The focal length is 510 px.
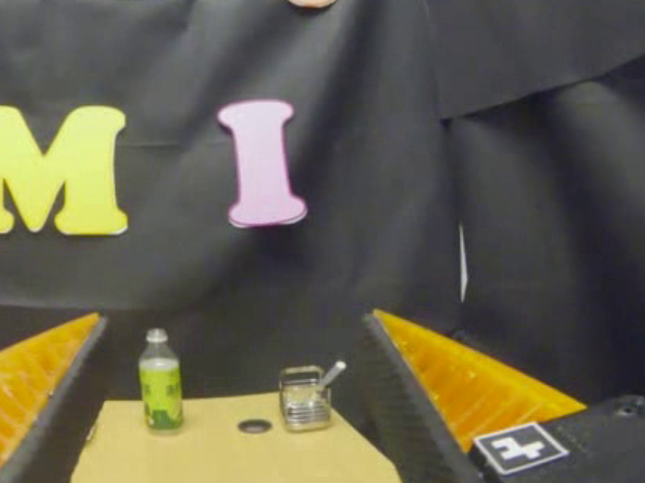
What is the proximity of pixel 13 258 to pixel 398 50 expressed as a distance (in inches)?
40.83

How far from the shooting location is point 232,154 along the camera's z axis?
1.036 m

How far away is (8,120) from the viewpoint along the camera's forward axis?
0.868 meters

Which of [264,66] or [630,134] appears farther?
[264,66]

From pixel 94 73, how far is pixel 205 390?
2.688 ft

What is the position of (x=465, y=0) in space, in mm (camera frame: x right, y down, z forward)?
(359, -605, 1010)

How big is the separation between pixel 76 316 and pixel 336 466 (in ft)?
2.011

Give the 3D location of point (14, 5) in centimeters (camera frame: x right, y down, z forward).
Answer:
(-67.6, -56.7, 83.3)

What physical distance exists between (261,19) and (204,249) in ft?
2.010

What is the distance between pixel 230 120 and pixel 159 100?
16.5 centimetres

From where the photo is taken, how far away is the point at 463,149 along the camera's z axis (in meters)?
1.109

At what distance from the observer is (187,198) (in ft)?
3.308

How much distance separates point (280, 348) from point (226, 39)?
0.791 meters

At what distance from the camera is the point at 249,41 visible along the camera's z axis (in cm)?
103.8

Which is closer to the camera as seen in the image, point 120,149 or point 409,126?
point 120,149

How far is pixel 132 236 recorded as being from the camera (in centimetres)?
97.2

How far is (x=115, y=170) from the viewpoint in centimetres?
96.3

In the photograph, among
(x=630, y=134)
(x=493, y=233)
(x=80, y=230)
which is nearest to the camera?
(x=630, y=134)

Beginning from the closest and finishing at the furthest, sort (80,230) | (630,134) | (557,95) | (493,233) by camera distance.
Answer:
(630,134) → (557,95) → (80,230) → (493,233)

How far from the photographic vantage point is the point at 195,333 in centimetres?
101.2

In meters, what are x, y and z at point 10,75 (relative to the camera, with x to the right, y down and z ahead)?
(-0.664, -0.377, 0.860)

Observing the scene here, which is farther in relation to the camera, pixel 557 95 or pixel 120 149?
pixel 120 149

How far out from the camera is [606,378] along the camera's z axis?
78.3cm
